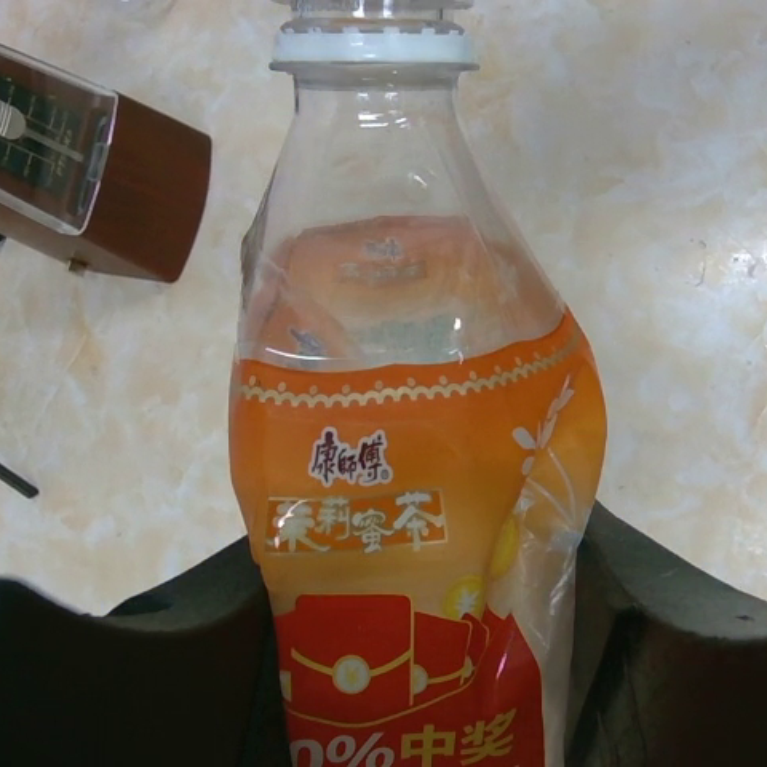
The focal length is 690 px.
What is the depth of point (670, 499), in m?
0.30
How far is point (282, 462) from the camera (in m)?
0.08
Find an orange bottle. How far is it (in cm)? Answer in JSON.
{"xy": [413, 480], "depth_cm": 8.3}
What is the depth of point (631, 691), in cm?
7.0
